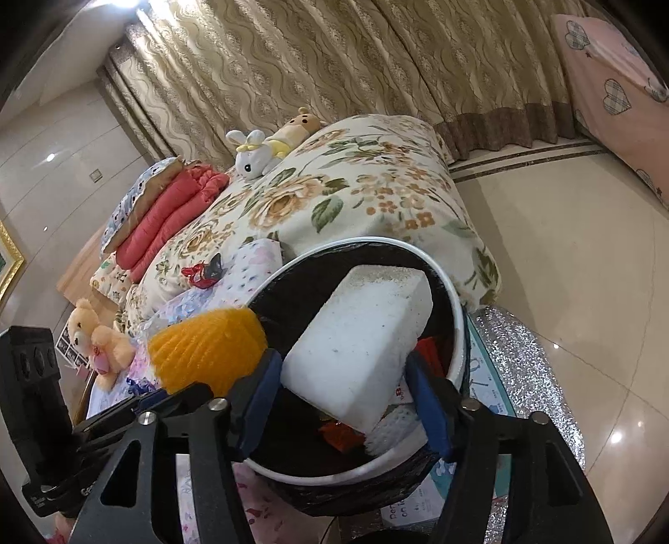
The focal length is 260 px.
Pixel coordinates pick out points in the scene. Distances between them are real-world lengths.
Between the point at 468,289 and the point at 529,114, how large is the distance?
1391 millimetres

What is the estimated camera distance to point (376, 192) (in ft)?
1.246

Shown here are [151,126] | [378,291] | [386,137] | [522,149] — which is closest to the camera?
[378,291]

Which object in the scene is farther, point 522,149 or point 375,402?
point 522,149

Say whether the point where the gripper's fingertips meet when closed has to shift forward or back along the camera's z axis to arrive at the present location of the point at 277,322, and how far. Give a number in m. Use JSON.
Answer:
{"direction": "forward", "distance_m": 0.127}

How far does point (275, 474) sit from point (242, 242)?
0.451 meters

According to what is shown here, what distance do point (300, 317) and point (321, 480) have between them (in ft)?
0.585

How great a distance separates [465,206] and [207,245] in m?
0.977

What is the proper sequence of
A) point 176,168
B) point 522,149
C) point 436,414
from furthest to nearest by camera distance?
point 522,149 > point 176,168 > point 436,414

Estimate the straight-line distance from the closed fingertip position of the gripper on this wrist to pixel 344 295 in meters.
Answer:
0.032

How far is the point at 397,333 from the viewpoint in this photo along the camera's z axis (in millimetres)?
107

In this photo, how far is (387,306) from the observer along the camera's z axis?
0.115 m

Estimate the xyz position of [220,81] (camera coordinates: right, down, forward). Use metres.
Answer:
(-0.714, -1.227, 1.038)

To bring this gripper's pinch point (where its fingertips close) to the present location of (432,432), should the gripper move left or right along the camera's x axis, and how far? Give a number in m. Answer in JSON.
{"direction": "right", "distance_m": 0.030}

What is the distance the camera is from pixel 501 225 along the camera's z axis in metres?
0.801

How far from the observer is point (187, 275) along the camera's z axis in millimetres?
408

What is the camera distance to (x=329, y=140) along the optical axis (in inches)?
23.53

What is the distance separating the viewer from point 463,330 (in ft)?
0.421

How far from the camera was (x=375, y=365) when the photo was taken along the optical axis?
0.101 m

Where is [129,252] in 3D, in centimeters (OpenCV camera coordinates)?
(-91.3, -15.3, 83.2)

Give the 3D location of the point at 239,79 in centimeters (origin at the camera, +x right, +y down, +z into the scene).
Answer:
(-58.6, -121.1, 104.6)

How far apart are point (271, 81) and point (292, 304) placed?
1.424 meters

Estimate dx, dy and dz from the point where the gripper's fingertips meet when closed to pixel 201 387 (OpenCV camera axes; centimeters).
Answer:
(-8.4, 2.3, 0.1)

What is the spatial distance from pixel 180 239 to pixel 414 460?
923 millimetres

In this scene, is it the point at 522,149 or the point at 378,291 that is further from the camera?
the point at 522,149

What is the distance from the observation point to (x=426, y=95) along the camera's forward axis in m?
1.002
